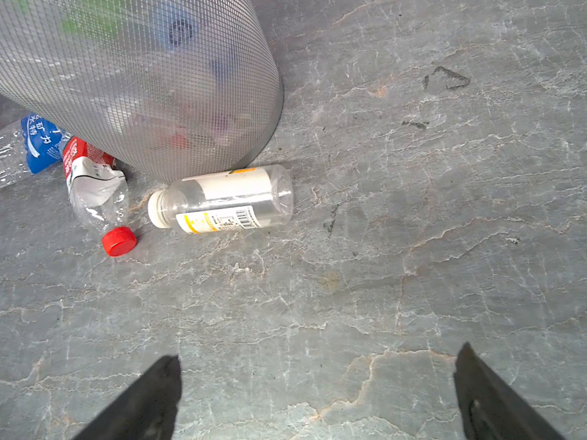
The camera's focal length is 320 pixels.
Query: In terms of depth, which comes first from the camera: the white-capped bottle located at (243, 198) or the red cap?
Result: the white-capped bottle
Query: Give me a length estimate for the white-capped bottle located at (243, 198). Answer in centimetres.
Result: 15.4cm
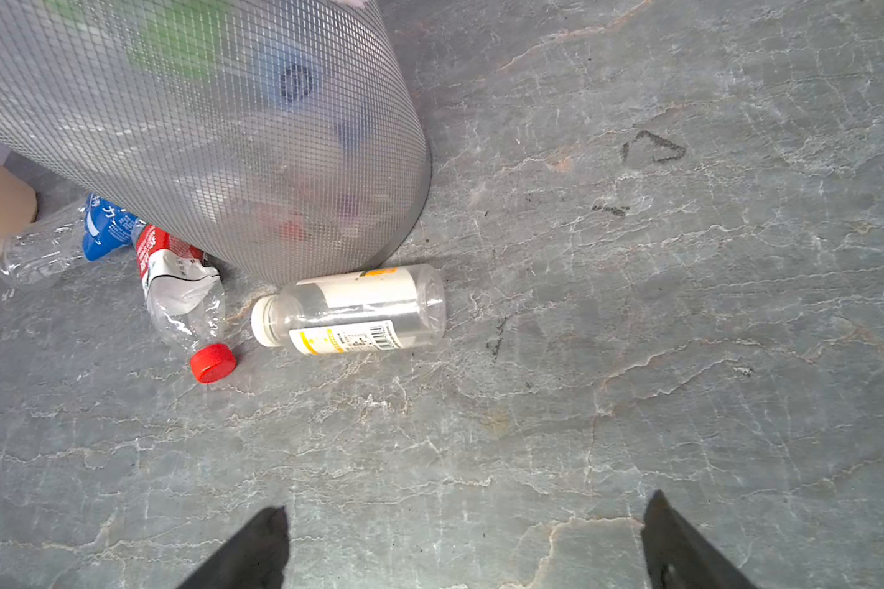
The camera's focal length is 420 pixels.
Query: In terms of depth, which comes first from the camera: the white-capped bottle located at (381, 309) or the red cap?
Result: the white-capped bottle
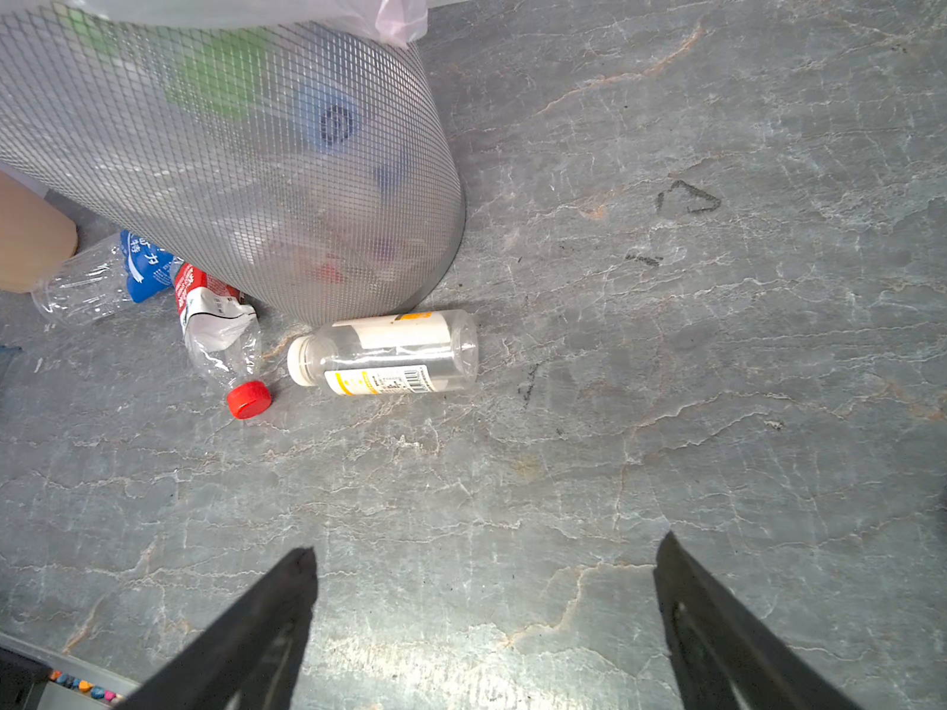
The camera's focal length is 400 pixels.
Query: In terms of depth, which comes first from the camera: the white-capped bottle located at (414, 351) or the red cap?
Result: the white-capped bottle
